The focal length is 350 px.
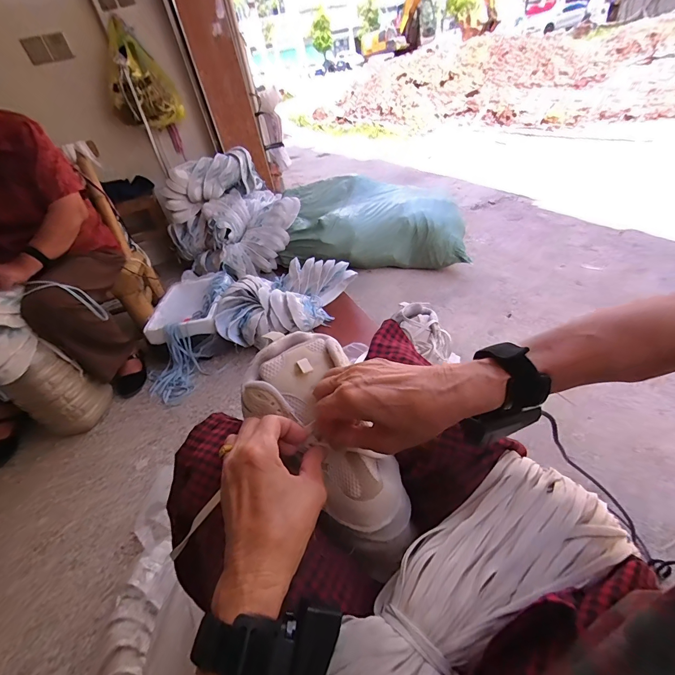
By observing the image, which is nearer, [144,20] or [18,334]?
[18,334]

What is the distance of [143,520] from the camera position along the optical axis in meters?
0.82

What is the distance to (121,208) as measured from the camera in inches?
63.61

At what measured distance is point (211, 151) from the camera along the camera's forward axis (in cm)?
175.5

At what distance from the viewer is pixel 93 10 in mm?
1386

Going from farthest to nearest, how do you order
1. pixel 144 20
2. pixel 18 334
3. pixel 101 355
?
pixel 144 20, pixel 101 355, pixel 18 334

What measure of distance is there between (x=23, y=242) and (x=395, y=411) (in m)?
1.28

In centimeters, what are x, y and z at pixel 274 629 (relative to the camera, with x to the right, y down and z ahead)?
(-3.9, 18.0, 21.6)

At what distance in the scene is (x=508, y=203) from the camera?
2.20m

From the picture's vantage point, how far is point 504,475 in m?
0.33

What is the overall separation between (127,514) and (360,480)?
809 millimetres

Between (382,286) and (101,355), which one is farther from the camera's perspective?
(382,286)

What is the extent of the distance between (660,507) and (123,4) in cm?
234.4

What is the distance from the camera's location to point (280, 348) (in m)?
0.38

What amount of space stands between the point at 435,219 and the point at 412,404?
1361 mm

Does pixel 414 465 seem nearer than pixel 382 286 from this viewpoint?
Yes

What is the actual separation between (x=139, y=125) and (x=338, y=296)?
1.17 m

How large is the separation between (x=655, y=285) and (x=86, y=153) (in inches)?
87.66

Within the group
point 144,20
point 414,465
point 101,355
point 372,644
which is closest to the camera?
point 372,644

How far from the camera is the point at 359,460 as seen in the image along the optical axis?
33.9 cm

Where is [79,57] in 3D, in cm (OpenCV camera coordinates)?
(-107.2, -116.6, 145.6)

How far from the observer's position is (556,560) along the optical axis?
27.6 cm

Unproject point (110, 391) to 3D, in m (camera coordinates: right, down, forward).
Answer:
(-0.753, 0.180, 1.160)
